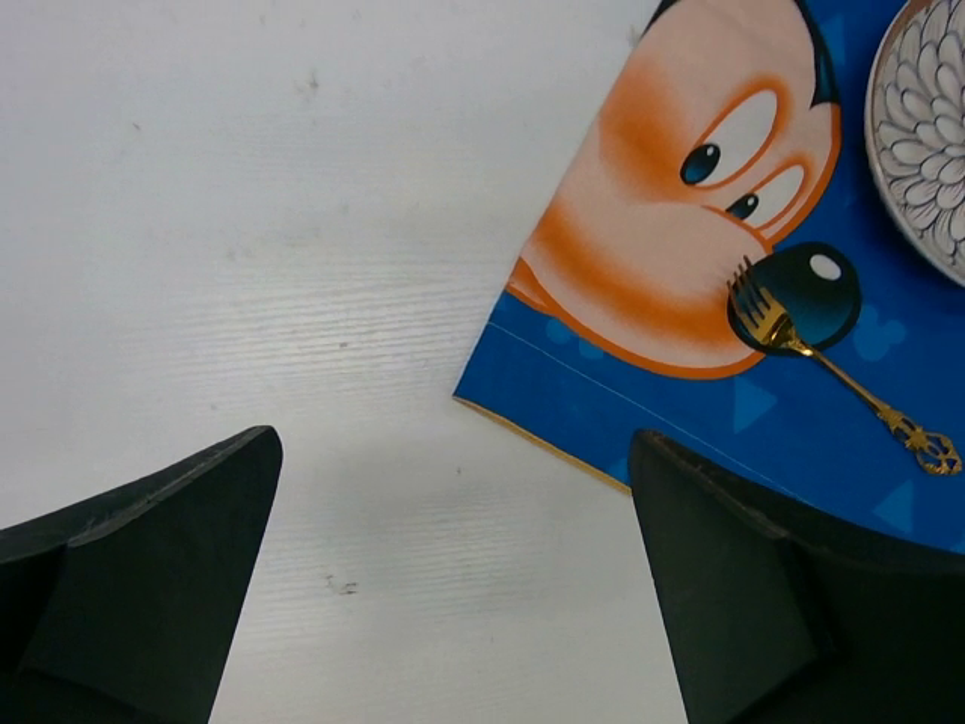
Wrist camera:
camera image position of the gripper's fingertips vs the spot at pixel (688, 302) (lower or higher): lower
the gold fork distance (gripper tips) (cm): 26.8
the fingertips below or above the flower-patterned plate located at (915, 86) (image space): below
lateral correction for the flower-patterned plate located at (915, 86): right
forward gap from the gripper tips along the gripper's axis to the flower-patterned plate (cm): 28.6
